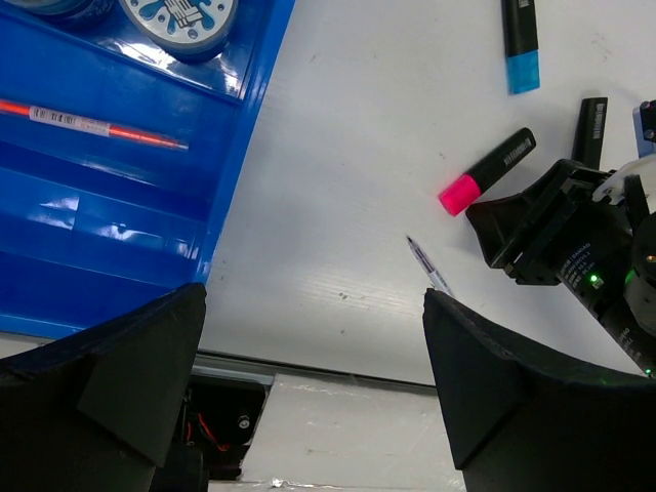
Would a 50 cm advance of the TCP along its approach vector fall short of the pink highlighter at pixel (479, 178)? no
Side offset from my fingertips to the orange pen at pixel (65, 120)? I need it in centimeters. 17.6 cm left
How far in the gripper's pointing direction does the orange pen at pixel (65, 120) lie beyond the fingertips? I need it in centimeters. approximately 15.8 cm
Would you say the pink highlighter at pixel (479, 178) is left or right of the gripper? right
